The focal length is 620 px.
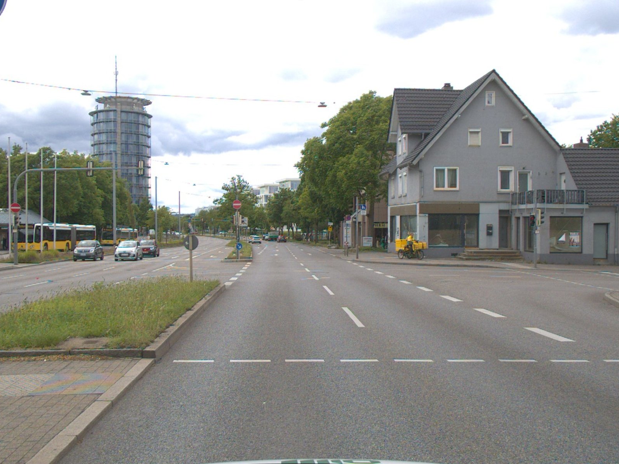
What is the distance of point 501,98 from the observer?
1665 inches

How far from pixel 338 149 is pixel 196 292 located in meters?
45.2

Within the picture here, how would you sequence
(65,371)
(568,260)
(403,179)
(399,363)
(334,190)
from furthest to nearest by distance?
(334,190) → (403,179) → (568,260) → (399,363) → (65,371)

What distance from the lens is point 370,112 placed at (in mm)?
59015

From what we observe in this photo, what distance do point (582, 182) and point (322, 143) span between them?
26.7 meters

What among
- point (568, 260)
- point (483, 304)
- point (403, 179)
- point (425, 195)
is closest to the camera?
point (483, 304)

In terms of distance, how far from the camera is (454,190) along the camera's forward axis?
1662 inches

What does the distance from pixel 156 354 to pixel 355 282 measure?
14.3 meters

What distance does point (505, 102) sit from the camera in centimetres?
4234

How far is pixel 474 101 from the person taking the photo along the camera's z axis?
42.2 metres

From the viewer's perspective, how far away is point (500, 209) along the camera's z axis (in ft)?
140

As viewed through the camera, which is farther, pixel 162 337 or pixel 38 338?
pixel 162 337

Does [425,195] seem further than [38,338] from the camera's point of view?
Yes

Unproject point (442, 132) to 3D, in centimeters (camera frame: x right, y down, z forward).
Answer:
(883, -632, 4154)

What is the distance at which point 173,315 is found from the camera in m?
10.4

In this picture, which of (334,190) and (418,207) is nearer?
(418,207)

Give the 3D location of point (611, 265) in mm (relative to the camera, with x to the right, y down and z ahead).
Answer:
(18004, 1900, 37619)

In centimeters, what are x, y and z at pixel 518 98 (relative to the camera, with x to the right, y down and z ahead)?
(1387, -845, 4178)

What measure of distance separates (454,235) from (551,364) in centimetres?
3484

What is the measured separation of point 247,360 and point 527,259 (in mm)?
35398

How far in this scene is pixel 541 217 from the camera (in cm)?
3822

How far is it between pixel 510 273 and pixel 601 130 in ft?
93.0

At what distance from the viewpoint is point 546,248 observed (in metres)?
38.3
